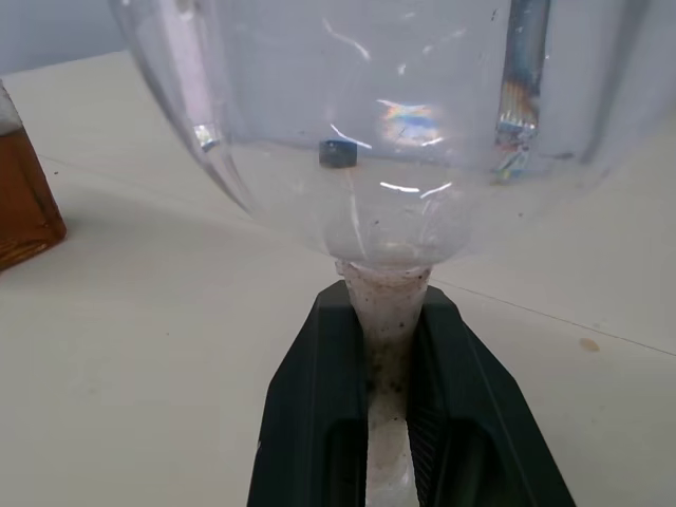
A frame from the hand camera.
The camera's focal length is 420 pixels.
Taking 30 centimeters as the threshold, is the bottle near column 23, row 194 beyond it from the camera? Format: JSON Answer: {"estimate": false}
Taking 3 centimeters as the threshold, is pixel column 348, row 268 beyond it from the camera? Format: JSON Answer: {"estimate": true}
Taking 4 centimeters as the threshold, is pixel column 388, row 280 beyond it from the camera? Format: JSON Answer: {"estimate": true}
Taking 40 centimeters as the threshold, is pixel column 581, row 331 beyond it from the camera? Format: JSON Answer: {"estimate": false}
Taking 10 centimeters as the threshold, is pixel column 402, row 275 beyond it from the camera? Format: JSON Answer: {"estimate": false}
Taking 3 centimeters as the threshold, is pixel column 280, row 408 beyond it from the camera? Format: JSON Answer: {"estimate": true}
